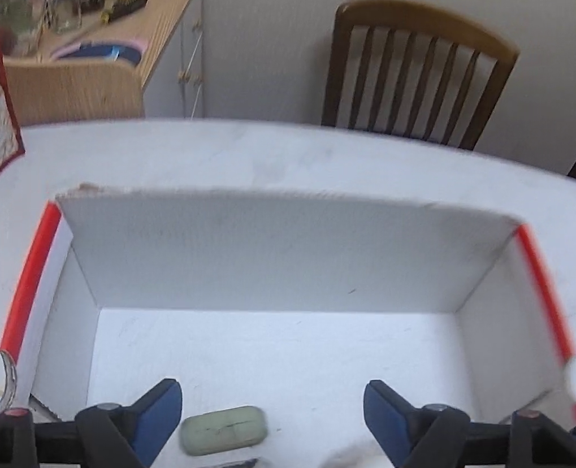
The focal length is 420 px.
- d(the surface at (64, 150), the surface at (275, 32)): 73.7 cm
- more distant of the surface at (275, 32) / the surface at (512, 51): the surface at (275, 32)
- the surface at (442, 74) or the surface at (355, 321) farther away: the surface at (442, 74)
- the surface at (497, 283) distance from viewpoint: 25.6 cm
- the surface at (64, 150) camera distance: 39.8 cm
